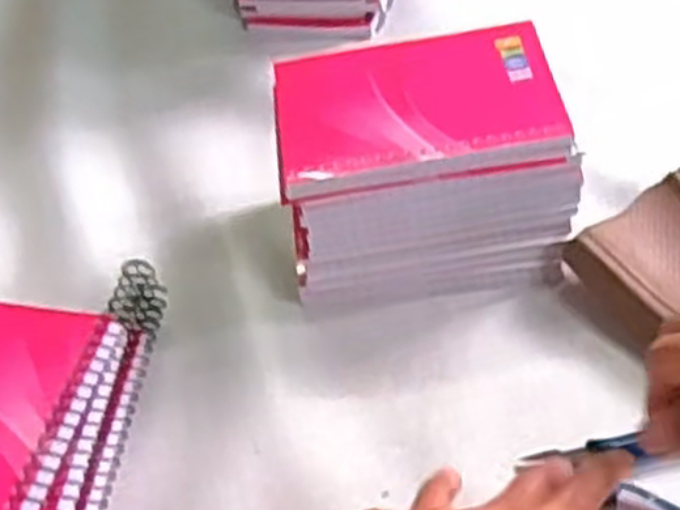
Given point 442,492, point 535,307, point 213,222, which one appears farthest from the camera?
point 213,222

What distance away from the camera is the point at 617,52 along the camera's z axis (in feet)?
1.841

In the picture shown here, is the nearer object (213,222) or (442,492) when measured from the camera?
(442,492)

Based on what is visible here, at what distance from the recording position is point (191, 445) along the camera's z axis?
0.463 meters

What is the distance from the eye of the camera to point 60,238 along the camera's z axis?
55.0 centimetres

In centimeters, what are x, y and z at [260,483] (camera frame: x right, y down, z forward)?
(-3.3, 9.9, 44.7)

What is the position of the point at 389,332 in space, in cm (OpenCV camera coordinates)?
(2.5, 3.7, 48.1)

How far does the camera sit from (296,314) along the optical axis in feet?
1.648

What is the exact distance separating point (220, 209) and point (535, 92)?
0.188m

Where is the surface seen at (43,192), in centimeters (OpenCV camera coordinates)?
(-16.3, -3.6, 57.1)

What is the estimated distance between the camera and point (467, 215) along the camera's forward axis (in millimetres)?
466

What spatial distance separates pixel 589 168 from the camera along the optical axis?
1.707ft

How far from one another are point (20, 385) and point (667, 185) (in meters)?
0.315

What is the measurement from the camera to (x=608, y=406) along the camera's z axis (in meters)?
0.441

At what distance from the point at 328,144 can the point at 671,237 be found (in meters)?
0.174

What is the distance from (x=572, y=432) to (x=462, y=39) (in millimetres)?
193

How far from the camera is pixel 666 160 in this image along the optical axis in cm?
51.7

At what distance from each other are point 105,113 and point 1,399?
0.747 feet

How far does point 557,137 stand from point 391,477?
0.167m

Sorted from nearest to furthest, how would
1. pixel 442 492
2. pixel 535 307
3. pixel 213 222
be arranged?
pixel 442 492
pixel 535 307
pixel 213 222

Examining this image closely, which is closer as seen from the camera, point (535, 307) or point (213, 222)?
point (535, 307)

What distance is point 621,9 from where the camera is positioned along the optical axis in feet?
1.932
